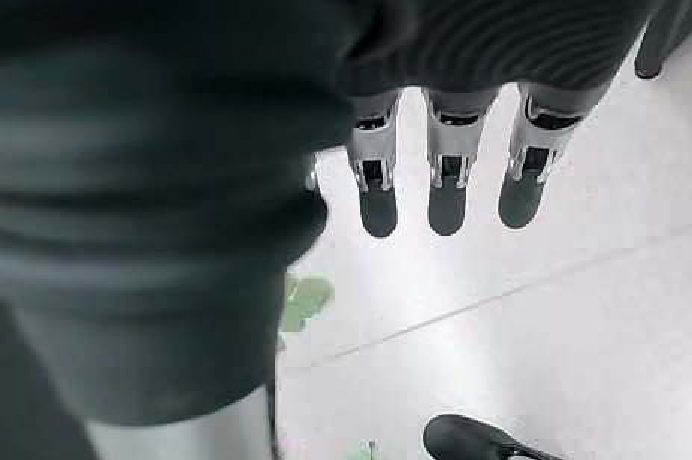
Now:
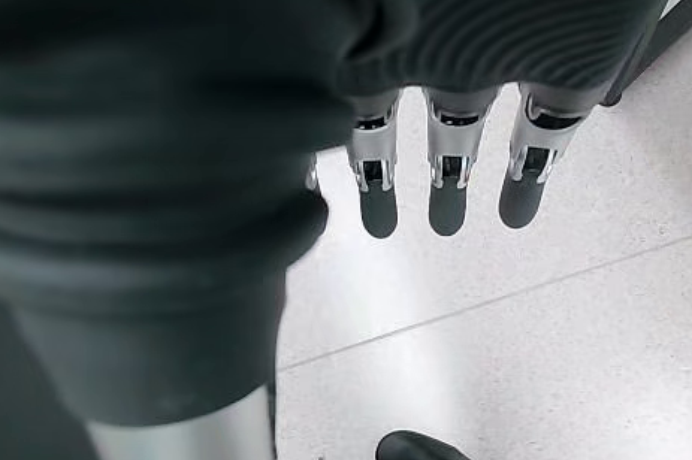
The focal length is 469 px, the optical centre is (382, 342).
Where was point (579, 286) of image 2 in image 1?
[623, 264]
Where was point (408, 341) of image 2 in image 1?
[450, 328]
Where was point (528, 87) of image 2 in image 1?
on the gripper
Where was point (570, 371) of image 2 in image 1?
[616, 350]
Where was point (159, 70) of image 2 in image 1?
on the gripper
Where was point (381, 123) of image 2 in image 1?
on the gripper
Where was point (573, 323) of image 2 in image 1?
[618, 302]
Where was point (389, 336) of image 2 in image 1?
[431, 324]
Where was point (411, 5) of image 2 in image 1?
on the gripper
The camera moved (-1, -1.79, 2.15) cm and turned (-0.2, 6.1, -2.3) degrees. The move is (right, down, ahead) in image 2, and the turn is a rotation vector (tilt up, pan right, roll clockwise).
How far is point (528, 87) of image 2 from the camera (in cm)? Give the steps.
Match in image 1: it moves with the camera, so can't triangulate
Depth ≈ 11.8 cm
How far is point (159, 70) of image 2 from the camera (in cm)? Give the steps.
Match in image 1: it moves with the camera, so can't triangulate
Depth ≈ 4.4 cm
